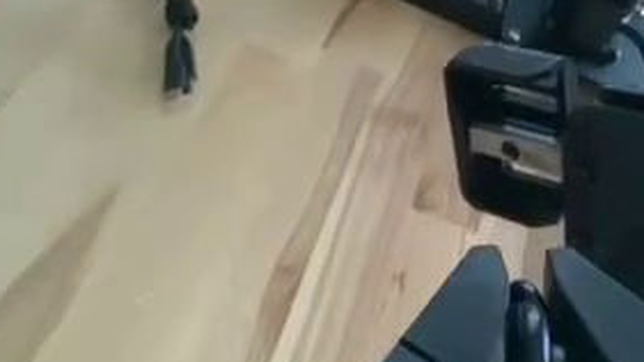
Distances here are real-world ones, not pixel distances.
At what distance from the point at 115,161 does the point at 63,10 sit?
0.116 meters

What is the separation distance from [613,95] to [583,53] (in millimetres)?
384

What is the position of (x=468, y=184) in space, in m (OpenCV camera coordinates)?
(0.048, 0.001, 0.238)

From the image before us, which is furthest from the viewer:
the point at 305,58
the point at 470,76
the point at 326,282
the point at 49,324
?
the point at 305,58

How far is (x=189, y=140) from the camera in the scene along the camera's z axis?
44.2 cm

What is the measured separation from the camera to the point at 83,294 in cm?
37.6

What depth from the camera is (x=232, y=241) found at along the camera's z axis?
0.411 meters

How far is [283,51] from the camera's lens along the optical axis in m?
0.503

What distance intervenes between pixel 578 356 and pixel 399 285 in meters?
0.344

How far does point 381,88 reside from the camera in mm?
505

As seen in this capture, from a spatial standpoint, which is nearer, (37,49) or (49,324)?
(49,324)

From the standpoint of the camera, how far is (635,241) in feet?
0.545

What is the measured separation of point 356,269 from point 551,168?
8.40 inches

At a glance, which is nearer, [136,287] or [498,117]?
[498,117]

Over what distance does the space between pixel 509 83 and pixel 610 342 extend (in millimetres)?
144

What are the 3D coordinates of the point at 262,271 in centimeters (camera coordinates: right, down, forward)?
(-2.8, 4.7, 40.3)

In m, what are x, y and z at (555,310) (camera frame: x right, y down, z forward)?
(0.028, 0.015, 0.085)

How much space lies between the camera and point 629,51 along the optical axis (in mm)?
563

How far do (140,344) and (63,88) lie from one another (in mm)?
160

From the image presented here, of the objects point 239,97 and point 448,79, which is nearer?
point 448,79

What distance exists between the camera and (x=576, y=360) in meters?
0.077

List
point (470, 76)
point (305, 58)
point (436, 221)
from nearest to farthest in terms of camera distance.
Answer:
point (470, 76) → point (436, 221) → point (305, 58)

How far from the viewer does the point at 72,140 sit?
0.424 meters
